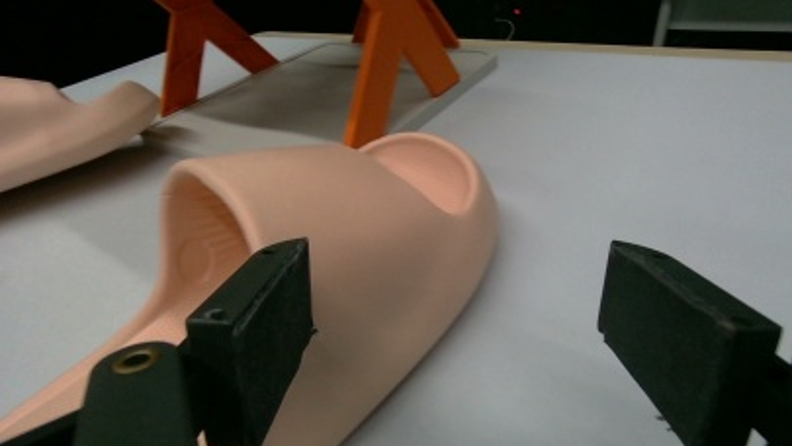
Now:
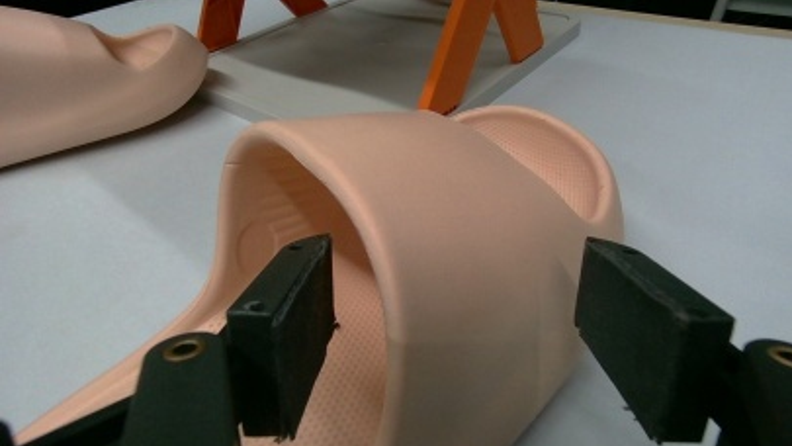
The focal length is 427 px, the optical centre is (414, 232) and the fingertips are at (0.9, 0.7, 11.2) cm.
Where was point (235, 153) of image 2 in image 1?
[167, 186]
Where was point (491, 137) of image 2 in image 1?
[388, 161]
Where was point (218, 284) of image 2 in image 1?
[159, 296]
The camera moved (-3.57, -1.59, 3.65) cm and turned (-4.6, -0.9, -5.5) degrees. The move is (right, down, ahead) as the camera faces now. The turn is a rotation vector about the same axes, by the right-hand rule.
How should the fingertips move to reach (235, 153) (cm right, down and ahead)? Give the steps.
Same point in image 1: (167, 186)
Lens distortion: small
With the camera's turn undone = (167, 186) rotated by (4.6, 0.9, 5.5) degrees = (180, 128)
Parallax in x = 180 − 235 = -55 px
Pixels from centre = 180 − 414 = -234 px
Depth = (focal length × move right − pixels from centre × move ahead) ÷ parallax = (427 × (-3.57) − (-234) × 3.65) ÷ (-55) = (-1524.39 − (-854.1)) ÷ (-55) = -670.29 ÷ (-55) = 12.2 cm
Right of the camera = (x − centre x) × depth ÷ focal length = (235 − 414) × 12.2 ÷ 427 = -5.1 cm
Down from the camera = (y − centre y) × depth ÷ focal length = (153 − 232) × 12.2 ÷ 427 = -2.3 cm
From the fingertips = (right, down, depth) − fingertips = (-5.1, -2.3, 12.2) − (0.9, 0.7, 11.2) = (-6.0, -3.0, 1.0) cm
If I closed now, would that point be between the fingertips? no
